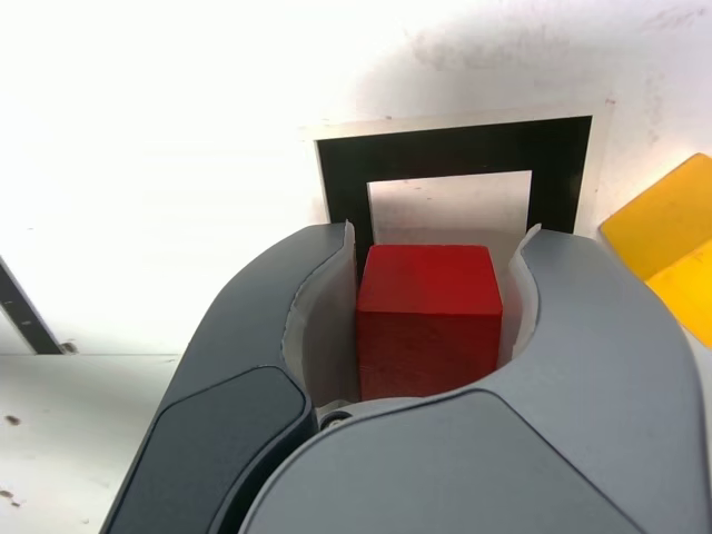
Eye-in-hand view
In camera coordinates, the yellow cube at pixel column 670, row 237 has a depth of 5 in.
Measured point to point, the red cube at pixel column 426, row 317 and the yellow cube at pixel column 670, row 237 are 4 in apart.
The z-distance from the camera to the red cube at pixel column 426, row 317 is 5 in.
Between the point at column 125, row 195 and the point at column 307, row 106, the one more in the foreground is the point at column 307, row 106.
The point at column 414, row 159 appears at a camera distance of 6 in.
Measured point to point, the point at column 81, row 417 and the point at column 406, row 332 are 11 in apart.
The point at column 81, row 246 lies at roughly 8 in from the camera.
